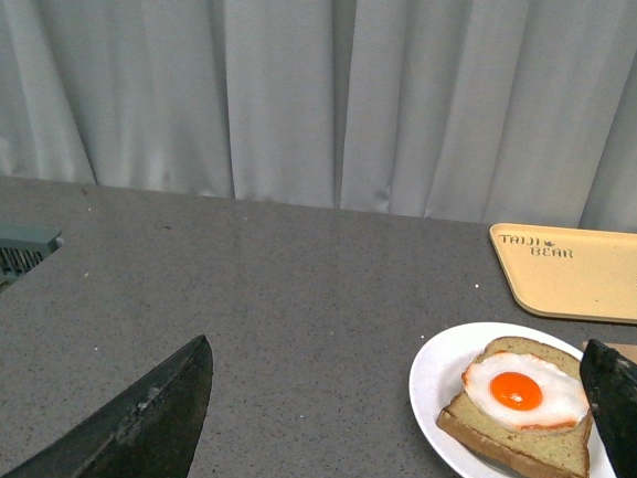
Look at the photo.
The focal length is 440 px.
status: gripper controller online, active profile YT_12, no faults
[request] Determine, in the wrist camera frame, whether the TCP must shift up or down to point straight at the plate at pixel (x=436, y=386).
[reply] down
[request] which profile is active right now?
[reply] the active profile is YT_12.
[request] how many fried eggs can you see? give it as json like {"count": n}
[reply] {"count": 1}
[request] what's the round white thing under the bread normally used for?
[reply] serving food
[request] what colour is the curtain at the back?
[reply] the curtain is grey.
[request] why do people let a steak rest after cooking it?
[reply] resting lets the juices settle back into the meat so it stays moist when you cut it.
[request] How far ahead of the fingertips, along the approach axis, is the plate at pixel (x=436, y=386) in cm? Number only.
[reply] 22.2
